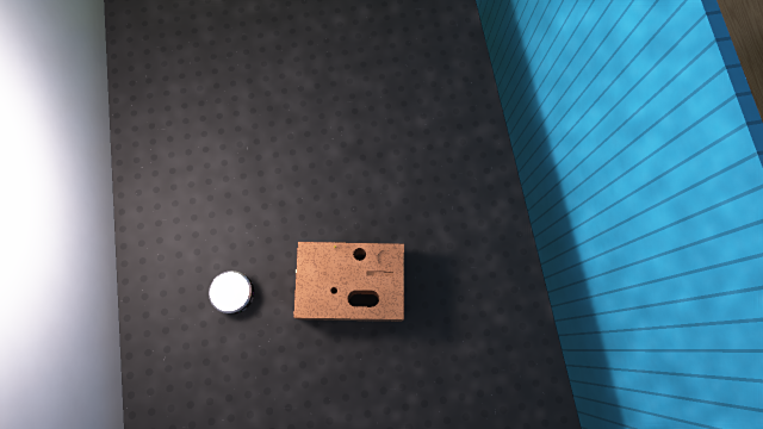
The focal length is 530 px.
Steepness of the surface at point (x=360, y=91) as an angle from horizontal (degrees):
0
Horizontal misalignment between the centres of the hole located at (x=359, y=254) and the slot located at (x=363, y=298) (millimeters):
87
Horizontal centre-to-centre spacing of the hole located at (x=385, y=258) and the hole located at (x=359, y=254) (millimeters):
51
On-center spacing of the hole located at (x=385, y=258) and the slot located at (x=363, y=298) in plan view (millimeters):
89
